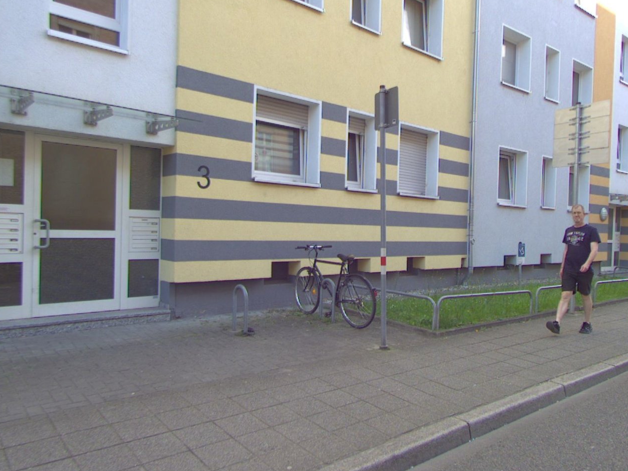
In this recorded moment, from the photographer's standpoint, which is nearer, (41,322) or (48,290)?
(41,322)

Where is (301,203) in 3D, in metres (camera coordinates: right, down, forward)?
(-0.19, -0.49, 7.88)

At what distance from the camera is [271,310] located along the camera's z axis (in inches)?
292

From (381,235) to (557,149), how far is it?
3.48m

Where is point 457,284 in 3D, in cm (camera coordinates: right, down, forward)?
(316, 102, 1075)

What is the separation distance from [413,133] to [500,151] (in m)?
2.72

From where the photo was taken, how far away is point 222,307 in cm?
721

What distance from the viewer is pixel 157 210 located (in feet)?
22.5

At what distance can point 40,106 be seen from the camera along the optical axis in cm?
560

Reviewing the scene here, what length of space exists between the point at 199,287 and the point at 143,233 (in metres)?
1.03

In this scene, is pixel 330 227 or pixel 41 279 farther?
pixel 330 227

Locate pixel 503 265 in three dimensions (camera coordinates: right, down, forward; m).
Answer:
(4.73, 0.72, 12.15)

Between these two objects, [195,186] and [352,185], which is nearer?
[195,186]

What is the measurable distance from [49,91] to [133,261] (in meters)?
2.45

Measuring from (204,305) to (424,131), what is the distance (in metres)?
5.85

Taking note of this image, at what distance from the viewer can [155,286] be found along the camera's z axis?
6.94 metres

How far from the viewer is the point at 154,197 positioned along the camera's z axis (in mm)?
6837

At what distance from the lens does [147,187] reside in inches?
267

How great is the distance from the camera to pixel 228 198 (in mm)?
7065

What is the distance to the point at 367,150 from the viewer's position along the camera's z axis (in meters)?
9.13

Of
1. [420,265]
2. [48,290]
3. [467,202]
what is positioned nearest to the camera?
[48,290]

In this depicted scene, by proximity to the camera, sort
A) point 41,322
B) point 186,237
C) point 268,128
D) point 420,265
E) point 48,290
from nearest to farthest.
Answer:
1. point 41,322
2. point 48,290
3. point 186,237
4. point 268,128
5. point 420,265

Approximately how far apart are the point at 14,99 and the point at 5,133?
46cm
